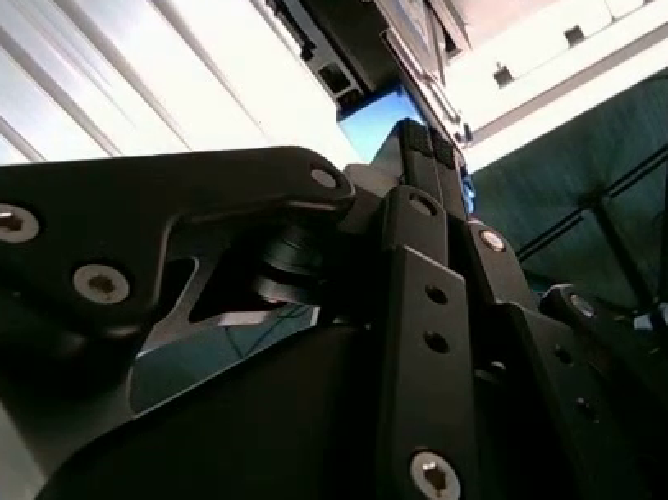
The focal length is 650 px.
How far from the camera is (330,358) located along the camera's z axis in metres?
0.086

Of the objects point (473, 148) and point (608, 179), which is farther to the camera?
point (608, 179)

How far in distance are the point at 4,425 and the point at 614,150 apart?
1.318 meters

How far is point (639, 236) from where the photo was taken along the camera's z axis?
4.396 ft

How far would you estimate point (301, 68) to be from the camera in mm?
330

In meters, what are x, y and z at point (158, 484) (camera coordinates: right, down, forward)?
(-0.016, 0.022, 0.063)

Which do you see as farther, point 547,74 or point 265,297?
point 547,74

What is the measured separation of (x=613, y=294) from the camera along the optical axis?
1.423m

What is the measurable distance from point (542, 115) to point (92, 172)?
290 millimetres

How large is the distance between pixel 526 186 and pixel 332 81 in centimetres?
119.1

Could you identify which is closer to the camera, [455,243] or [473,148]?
[455,243]

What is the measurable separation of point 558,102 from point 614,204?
3.507 feet

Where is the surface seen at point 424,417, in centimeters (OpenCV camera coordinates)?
(1.0, 1.9, 7.5)

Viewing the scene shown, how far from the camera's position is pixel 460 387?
8.2cm

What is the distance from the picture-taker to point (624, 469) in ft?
0.257

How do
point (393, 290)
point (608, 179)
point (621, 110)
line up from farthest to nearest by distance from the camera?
point (608, 179) > point (621, 110) > point (393, 290)

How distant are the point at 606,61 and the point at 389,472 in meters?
0.308

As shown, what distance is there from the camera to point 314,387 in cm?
8.1

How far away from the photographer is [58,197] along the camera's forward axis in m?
0.084

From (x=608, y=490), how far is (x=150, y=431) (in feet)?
0.167

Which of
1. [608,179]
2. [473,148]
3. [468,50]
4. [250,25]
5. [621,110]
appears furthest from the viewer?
[608,179]

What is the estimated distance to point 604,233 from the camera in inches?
48.74

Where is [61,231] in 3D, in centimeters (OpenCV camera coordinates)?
(-3.3, -0.2, 8.0)
